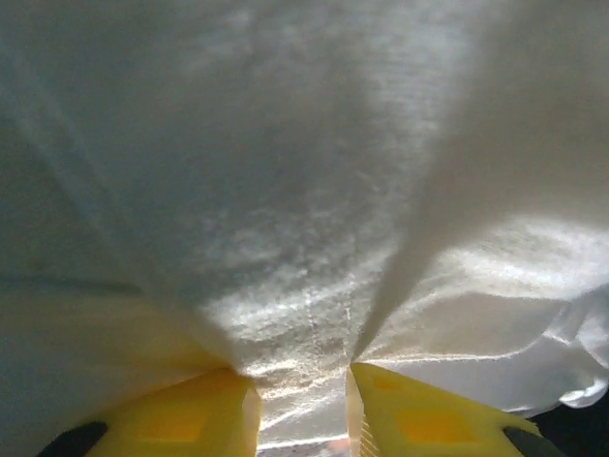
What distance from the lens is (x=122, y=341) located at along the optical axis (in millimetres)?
70

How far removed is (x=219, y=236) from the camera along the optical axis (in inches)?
2.48

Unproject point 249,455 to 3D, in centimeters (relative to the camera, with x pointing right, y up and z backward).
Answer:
(-1.1, -4.6, -8.1)

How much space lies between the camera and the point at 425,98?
0.208 ft

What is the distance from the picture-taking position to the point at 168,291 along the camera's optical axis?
6.5cm

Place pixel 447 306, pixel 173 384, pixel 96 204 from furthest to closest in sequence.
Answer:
pixel 447 306 > pixel 173 384 > pixel 96 204

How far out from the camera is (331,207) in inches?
2.71

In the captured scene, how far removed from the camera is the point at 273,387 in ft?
0.295

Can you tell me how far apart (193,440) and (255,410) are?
3.0 cm

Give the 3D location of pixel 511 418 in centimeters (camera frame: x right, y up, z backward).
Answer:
(3.4, -3.1, -6.5)

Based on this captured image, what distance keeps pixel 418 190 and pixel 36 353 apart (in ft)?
0.235

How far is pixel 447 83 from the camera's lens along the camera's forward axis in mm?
64

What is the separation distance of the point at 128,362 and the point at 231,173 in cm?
4.2

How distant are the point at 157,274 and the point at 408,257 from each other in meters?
0.052

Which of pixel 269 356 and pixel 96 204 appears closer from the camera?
pixel 96 204

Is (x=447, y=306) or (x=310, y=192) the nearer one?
(x=310, y=192)

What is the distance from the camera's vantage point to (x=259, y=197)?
0.204ft

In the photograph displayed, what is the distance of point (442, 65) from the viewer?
6.2 centimetres

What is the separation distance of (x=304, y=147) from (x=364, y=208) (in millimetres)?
18

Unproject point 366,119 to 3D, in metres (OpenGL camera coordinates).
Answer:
(0.009, 0.017, -0.061)

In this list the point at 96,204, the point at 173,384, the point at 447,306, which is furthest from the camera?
the point at 447,306

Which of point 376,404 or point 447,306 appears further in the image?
point 447,306

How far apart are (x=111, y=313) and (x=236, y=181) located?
3.0 cm
